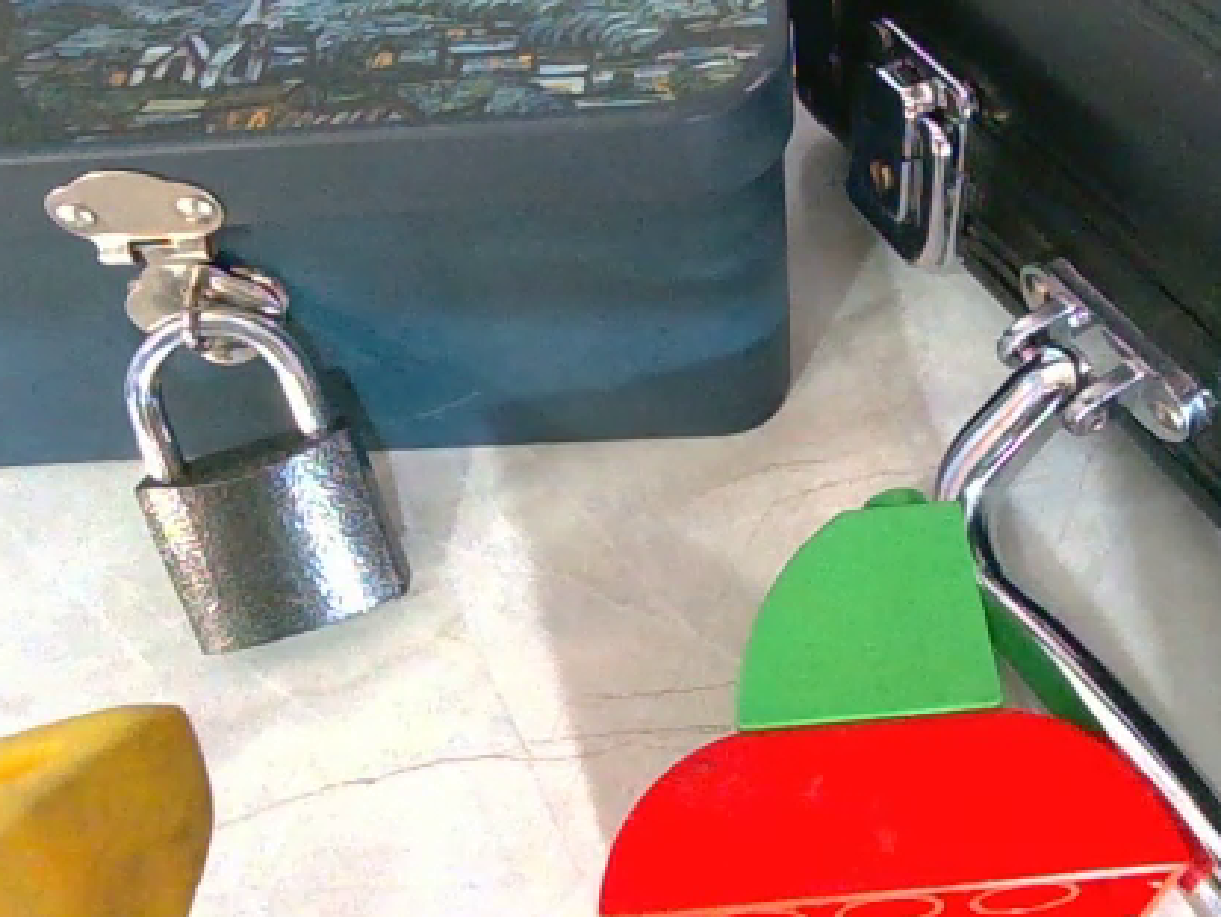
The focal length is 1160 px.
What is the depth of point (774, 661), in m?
0.142
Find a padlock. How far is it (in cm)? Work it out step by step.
Pixel: (275, 544)
Edges: (182, 317), (313, 627)
Span in the image = sqrt((313 - 182)^2 + (627 - 317)^2) = 337 px
Real span ≈ 4.8 cm
Distance from the camera = focal length * real span / span in the image = 1160 * 4.8 / 337 = 16.5 cm
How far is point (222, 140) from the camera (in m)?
0.144
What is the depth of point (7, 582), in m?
0.191
